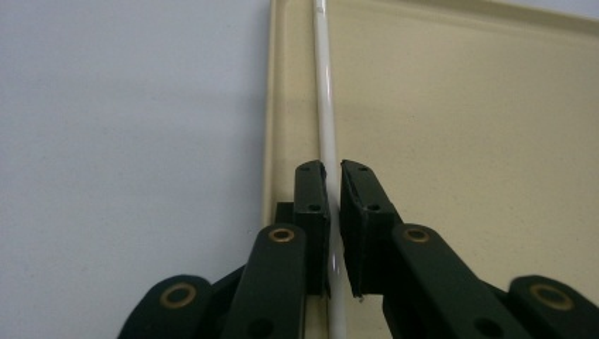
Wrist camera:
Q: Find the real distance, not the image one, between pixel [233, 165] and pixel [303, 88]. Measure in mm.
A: 54 millimetres
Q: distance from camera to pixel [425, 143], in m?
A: 0.146 metres
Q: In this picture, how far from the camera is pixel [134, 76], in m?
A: 0.136 metres
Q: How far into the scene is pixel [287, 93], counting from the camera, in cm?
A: 14.4 centimetres
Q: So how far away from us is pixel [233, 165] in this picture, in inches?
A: 4.8 inches
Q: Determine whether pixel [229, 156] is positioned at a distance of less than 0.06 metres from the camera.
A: No
